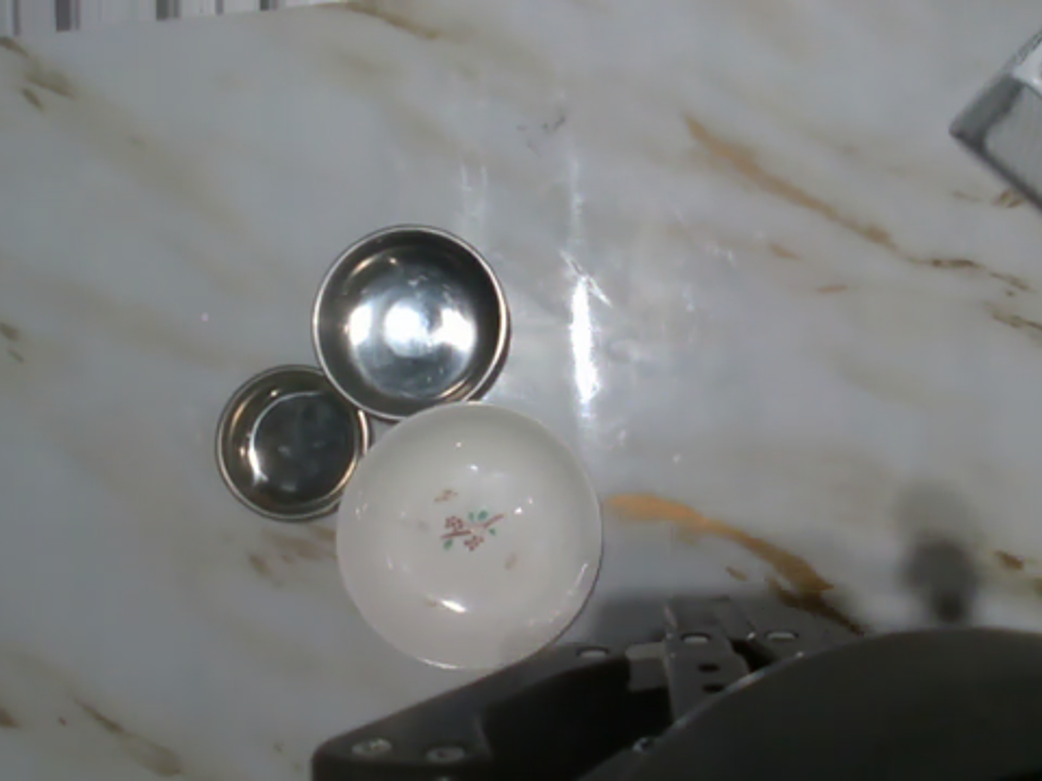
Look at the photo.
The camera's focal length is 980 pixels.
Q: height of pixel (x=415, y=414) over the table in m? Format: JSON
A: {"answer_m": 0.018}
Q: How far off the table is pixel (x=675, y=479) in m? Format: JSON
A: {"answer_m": 0.000}
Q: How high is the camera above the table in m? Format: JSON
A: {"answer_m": 0.395}
